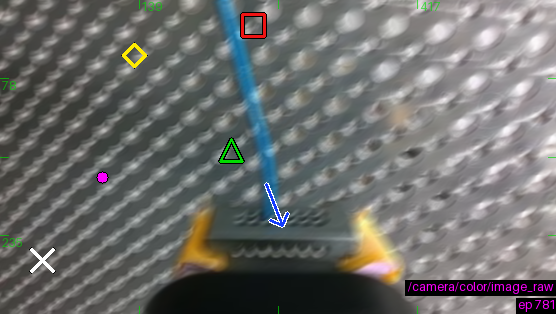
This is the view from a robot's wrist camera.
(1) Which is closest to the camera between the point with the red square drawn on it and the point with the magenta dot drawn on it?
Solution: The point with the red square drawn on it
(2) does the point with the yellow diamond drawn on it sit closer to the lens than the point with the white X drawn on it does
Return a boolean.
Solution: True
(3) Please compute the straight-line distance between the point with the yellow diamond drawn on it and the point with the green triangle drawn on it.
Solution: 0.08 m
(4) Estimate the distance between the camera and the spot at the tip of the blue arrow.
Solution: 0.12 m
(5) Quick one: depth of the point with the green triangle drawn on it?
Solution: 0.24 m
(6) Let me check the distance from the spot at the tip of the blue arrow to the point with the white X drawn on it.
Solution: 0.28 m
